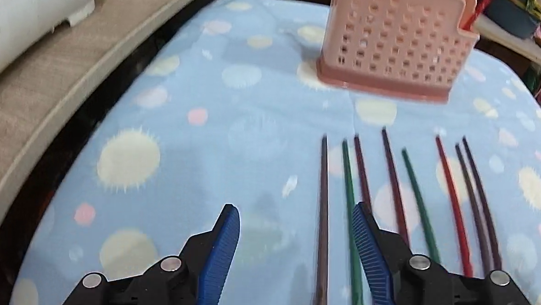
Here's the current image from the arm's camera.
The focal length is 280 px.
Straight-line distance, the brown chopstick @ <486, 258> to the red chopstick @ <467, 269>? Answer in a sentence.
That's roughly 2.7 cm.

